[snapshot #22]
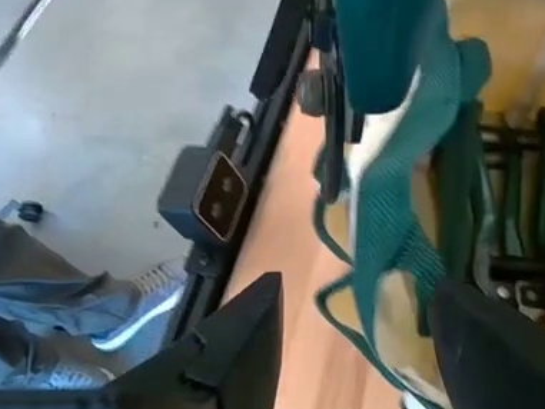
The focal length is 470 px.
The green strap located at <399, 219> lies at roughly 12.7 cm from the camera.
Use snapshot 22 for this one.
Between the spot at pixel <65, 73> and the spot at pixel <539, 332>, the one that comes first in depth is the spot at pixel <539, 332>.
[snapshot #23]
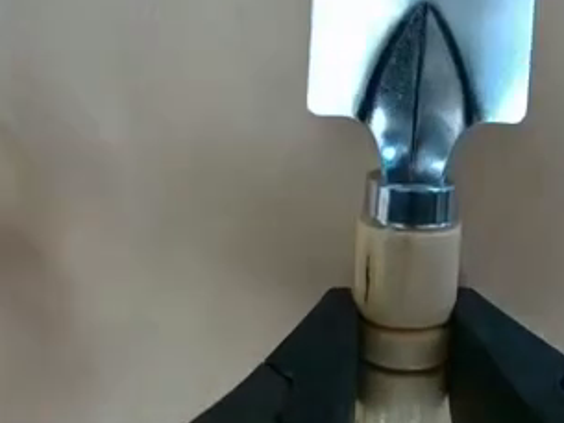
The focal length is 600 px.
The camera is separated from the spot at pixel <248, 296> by 11.6 cm.
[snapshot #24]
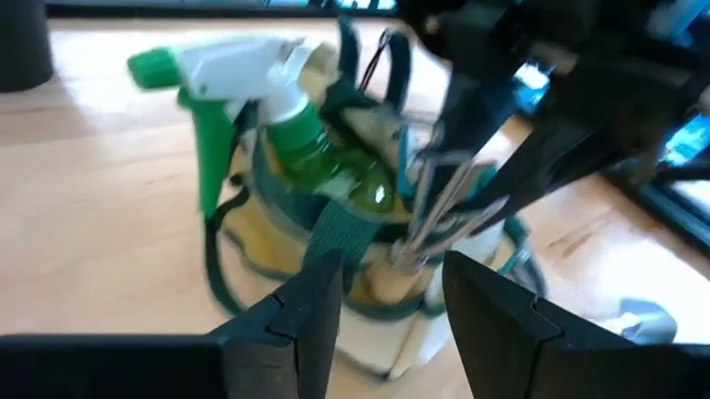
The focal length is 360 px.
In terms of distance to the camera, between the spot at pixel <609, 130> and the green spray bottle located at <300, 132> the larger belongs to the green spray bottle located at <300, 132>.
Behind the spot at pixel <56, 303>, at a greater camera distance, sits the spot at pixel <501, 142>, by 26.0 cm.
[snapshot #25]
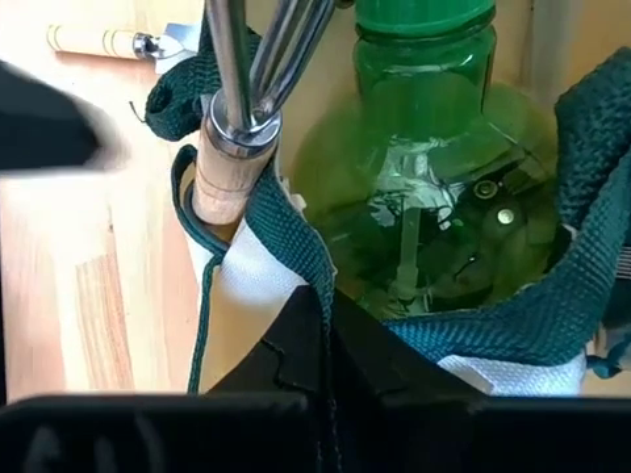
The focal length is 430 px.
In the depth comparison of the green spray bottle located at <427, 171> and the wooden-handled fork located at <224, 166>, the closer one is the wooden-handled fork.
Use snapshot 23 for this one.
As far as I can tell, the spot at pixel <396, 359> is 9.3 cm from the camera.
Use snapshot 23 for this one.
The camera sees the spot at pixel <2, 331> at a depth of 12.7 cm.
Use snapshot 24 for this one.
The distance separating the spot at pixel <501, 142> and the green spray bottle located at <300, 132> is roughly 38.1 cm.
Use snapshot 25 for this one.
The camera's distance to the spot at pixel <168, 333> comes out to 23.1 cm.
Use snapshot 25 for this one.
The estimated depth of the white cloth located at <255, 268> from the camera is 11.8 cm.
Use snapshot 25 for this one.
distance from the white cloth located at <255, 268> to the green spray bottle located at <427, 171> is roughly 6.8 cm
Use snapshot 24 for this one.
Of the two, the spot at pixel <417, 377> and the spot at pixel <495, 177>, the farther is the spot at pixel <417, 377>.
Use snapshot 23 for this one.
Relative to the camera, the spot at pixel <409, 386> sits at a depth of 9.3 cm.
